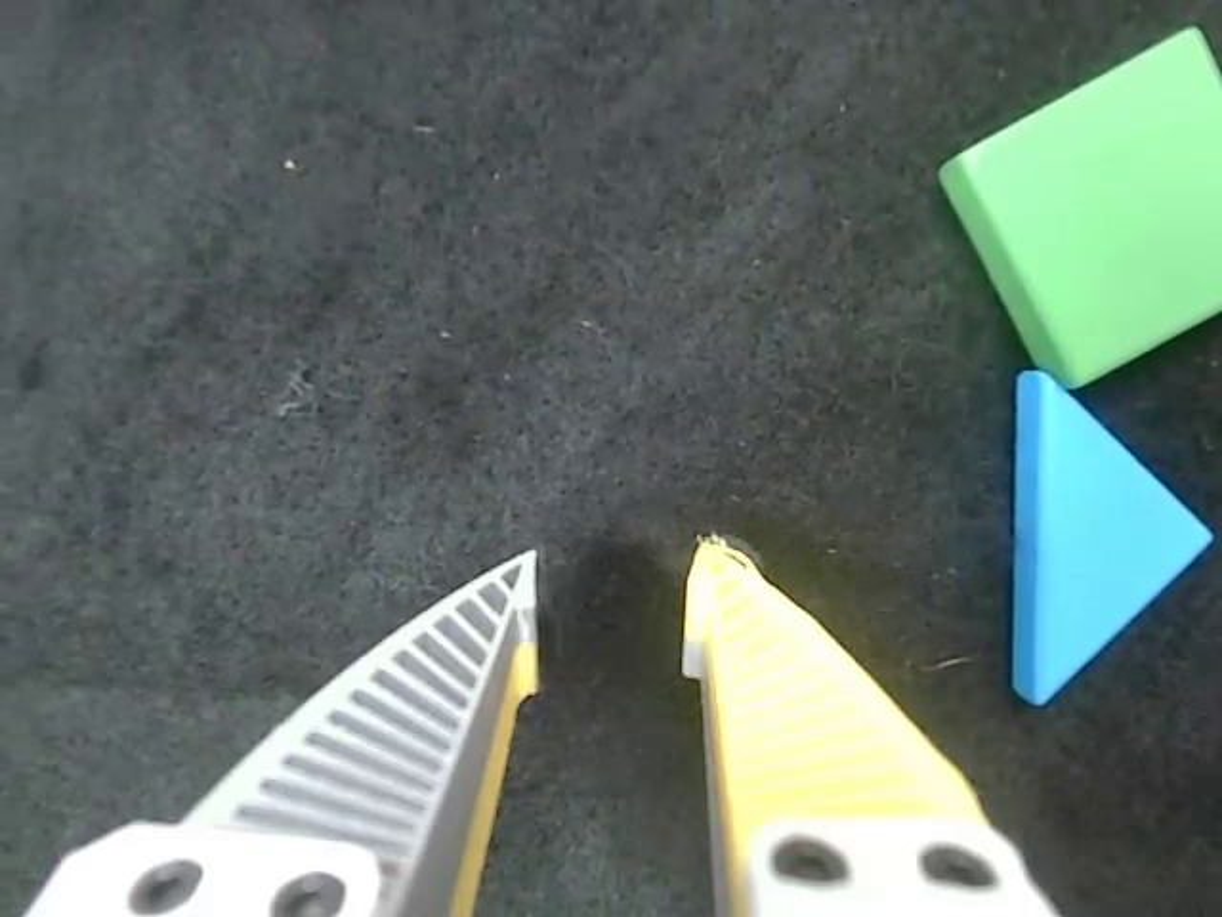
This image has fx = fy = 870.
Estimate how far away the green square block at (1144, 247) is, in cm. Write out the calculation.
Actual span ≈ 3.4 cm
Endpoints: (1063, 98), (1189, 328)
Apparent span = √((1189 - 1063)² + (328 - 98)²) = 262 px
Distance from the camera = focal length · actual span / apparent span = 870 · 3.4 / 262 = 11.3 cm
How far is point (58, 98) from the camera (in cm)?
12.6
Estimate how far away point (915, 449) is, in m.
0.13
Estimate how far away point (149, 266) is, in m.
0.13
